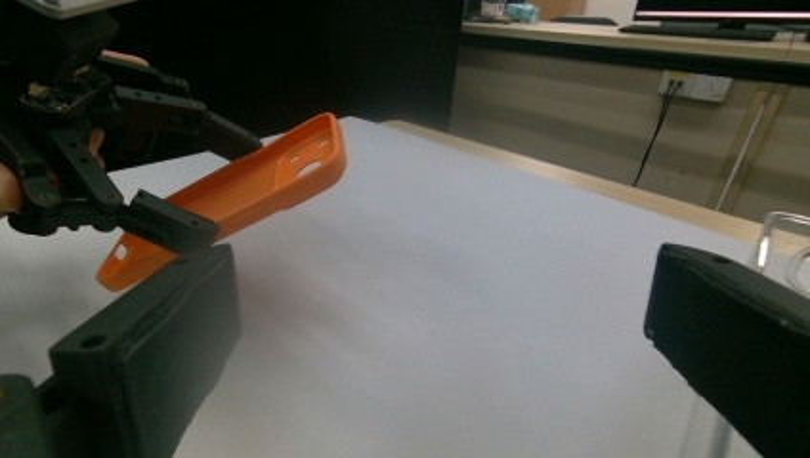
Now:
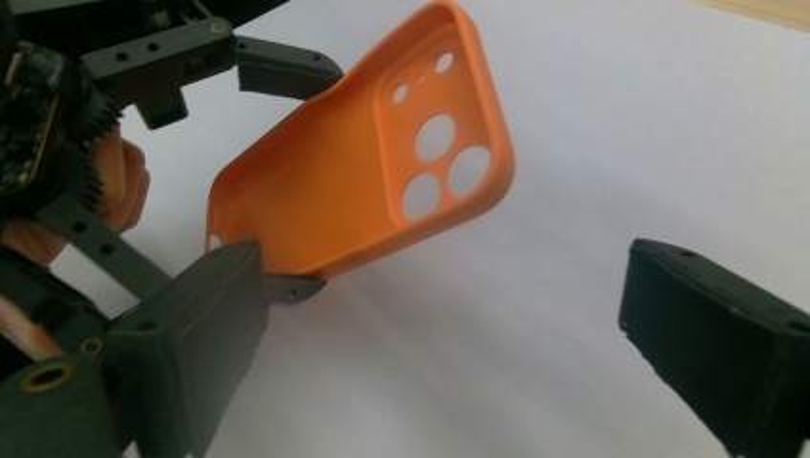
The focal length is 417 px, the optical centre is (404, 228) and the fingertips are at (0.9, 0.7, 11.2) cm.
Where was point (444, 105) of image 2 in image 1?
[317, 158]
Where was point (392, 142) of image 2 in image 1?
[283, 177]
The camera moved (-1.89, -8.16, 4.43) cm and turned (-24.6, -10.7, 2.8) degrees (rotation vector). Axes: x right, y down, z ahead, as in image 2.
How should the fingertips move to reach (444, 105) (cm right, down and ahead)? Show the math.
Same point in image 1: (317, 158)
Lens distortion: small
Without the rotation = (317, 158) rotated by (24.6, 10.7, -2.8) degrees = (380, -47)
Shift in y = -47 - 105 = -152 px
Pixels from centre = -47 - 228 = -275 px
Depth = (focal length · move down - pixels from centre · move ahead) / shift = (417 · (-8.16) - (-275) · 4.43) / (-152) = (-3402.72 - (-1218.25)) / (-152) = -2184.47 / (-152) = 14.4 cm
Right of the camera = (x - centre x) · depth / focal length = (444 - 404) · 14.4 / 417 = 1.4 cm
Down from the camera = (y - centre y) · depth / focal length = (105 - 228) · 14.4 / 417 = -4.2 cm
From the fingertips = (right, down, depth) - fingertips = (1.4, -4.2, 14.4) - (0.9, 0.7, 11.2) = (0.5, -4.9, 3.2) cm
Between the fingers? no
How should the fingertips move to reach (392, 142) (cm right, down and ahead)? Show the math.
Same point in image 1: (283, 177)
Lens distortion: small
Without the rotation = (283, 177) rotated by (24.6, 10.7, -2.8) degrees = (346, -17)
Shift in y = -17 - 142 = -159 px
Pixels from centre = -17 - 228 = -245 px
Depth = (focal length · move down - pixels from centre · move ahead) / shift = (417 · (-8.16) - (-245) · 4.43) / (-159) = (-3402.72 - (-1085.35)) / (-159) = -2317.37 / (-159) = 14.6 cm
Right of the camera = (x - centre x) · depth / focal length = (392 - 404) · 14.6 / 417 = -0.4 cm
Down from the camera = (y - centre y) · depth / focal length = (142 - 228) · 14.6 / 417 = -3.0 cm
From the fingertips = (right, down, depth) - fingertips = (-0.4, -3.0, 14.6) - (0.9, 0.7, 11.2) = (-1.3, -3.7, 3.4) cm
Between the fingers? no
